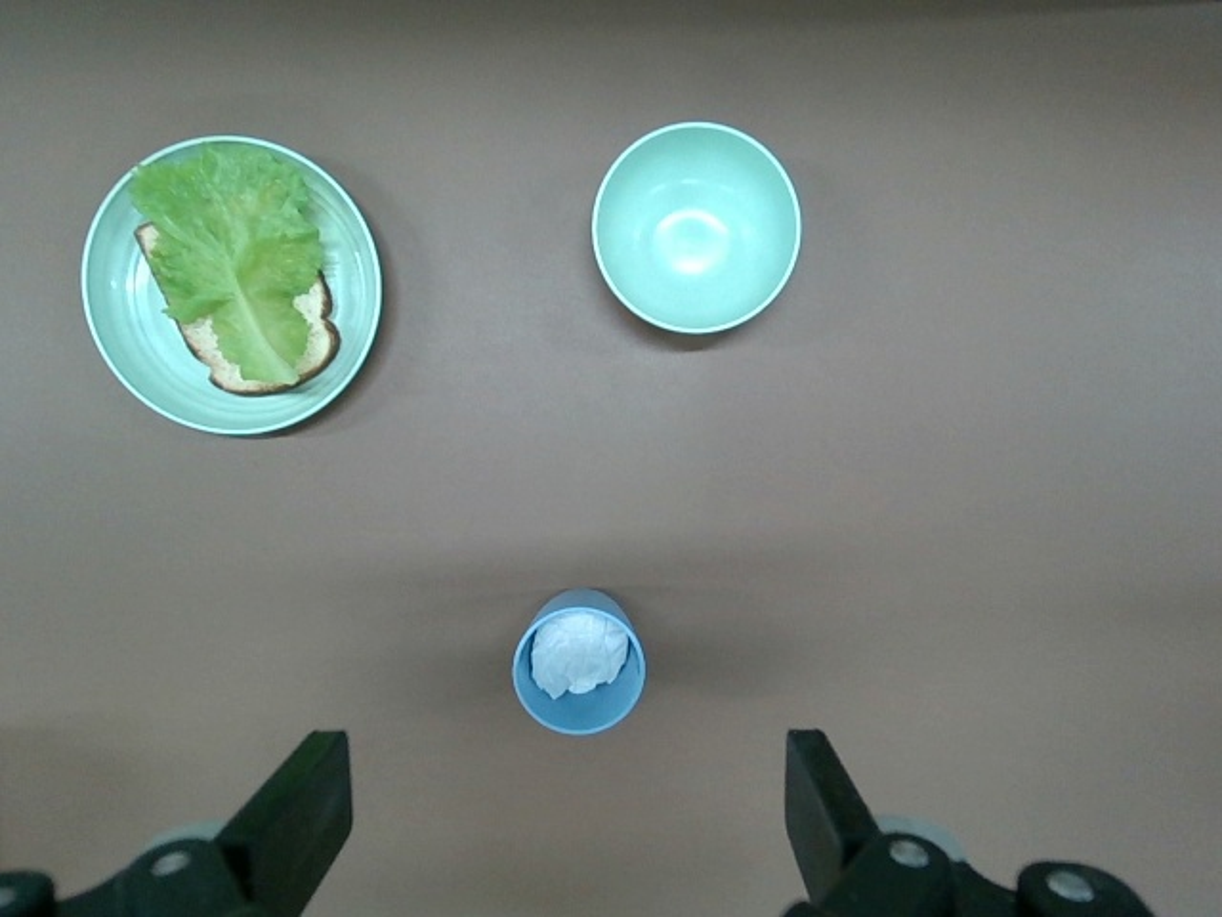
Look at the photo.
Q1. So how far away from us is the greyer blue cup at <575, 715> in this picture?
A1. Approximately 18.8 inches

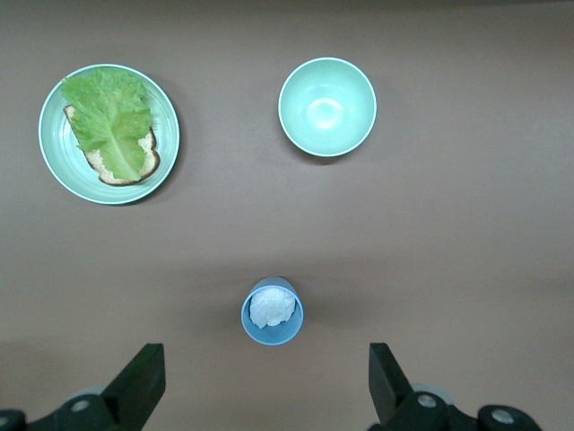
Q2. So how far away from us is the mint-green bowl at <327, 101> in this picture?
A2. Approximately 20.2 inches

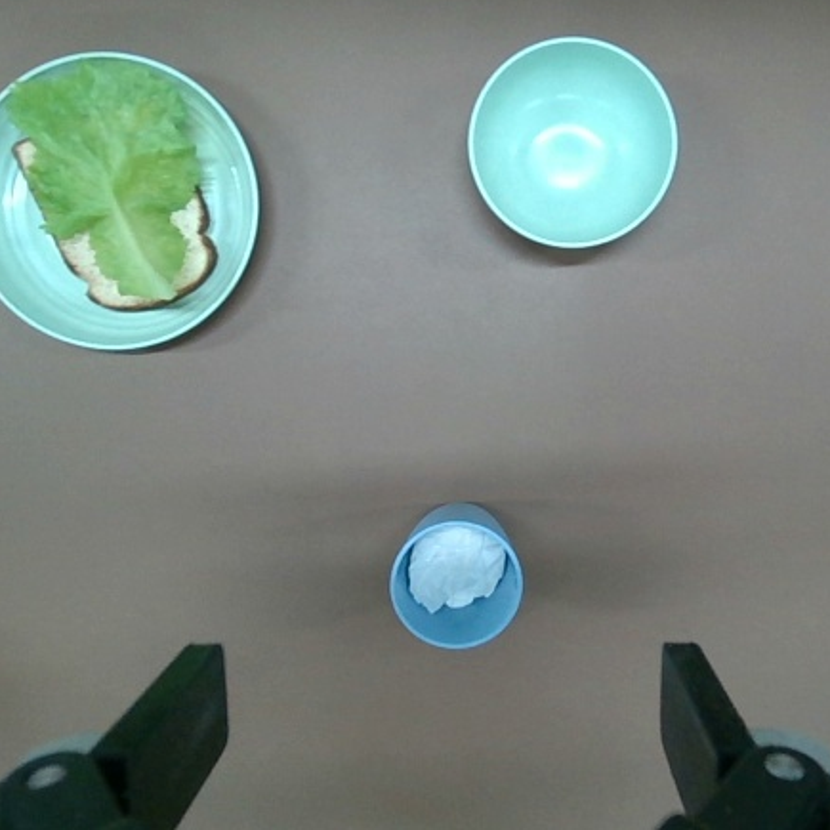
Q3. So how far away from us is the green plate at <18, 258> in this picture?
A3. Approximately 19.8 inches

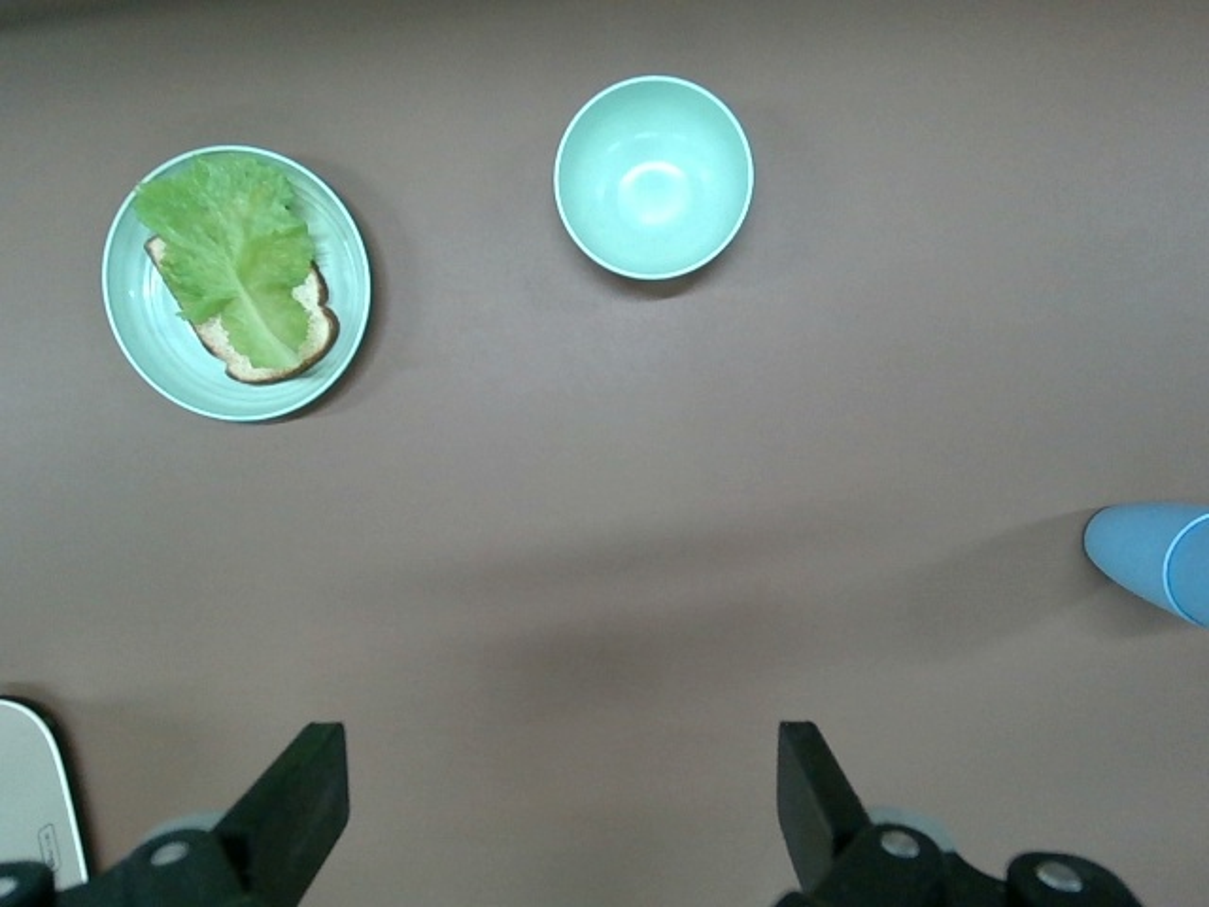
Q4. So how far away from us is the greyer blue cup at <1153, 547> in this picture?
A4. Approximately 19.0 inches

